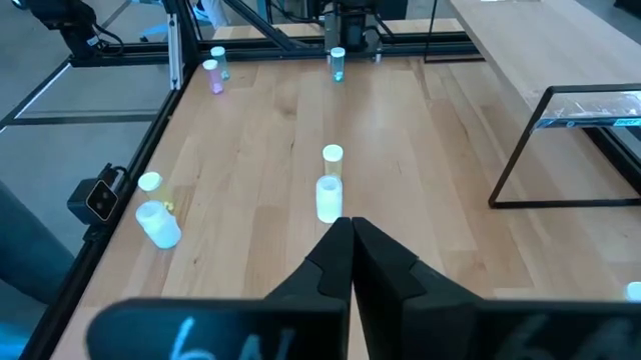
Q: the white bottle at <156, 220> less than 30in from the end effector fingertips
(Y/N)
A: Y
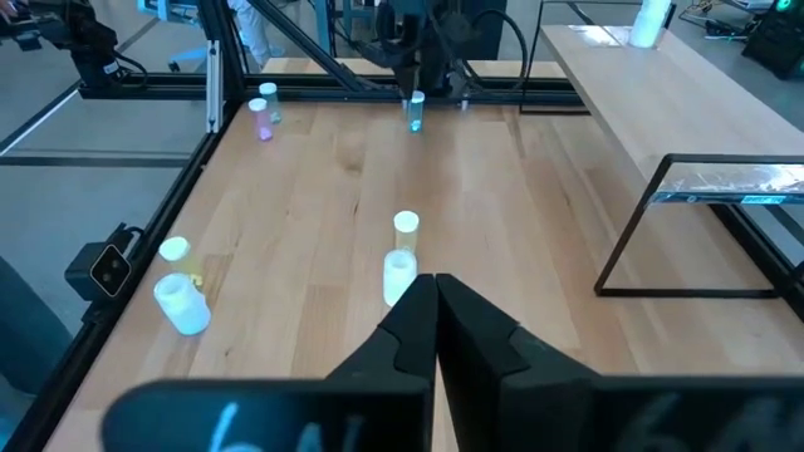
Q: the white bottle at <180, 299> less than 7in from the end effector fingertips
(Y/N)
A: N
